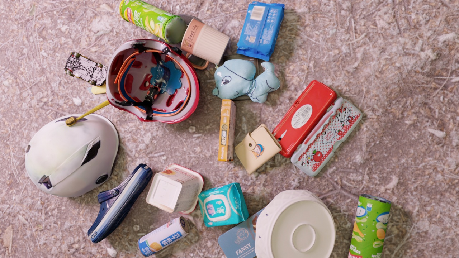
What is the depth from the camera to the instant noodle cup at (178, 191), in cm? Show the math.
Edge pixels: (152, 181), (197, 199)
Real size across the view ≈ 12.4 cm
Size in pixels = √((197 − 152)² + (199 − 181)²) = 48 px
Focal length ≈ 330 px
Depth = focal length × real size ÷ size in pixels = 330 × 12.4 ÷ 48 = 85.2 cm
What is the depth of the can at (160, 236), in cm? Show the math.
Edge pixels: (139, 249), (188, 222)
Real size across the view ≈ 14.6 cm
Size in pixels = √((188 − 139)² + (249 − 222)²) = 56 px
Depth = focal length × real size ÷ size in pixels = 330 × 14.6 ÷ 56 = 86.0 cm
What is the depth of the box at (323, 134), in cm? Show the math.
Edge pixels: (344, 98), (292, 163)
Real size across the view ≈ 20.3 cm
Size in pixels = √((344 − 292)² + (163 − 98)²) = 83 px
Depth = focal length × real size ÷ size in pixels = 330 × 20.3 ÷ 83 = 80.7 cm
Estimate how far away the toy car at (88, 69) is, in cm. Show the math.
Edge pixels: (66, 62), (105, 79)
Real size across the view ≈ 12.6 cm
Size in pixels = √((105 − 66)² + (79 − 62)²) = 43 px
Depth = focal length × real size ÷ size in pixels = 330 × 12.6 ÷ 43 = 96.7 cm
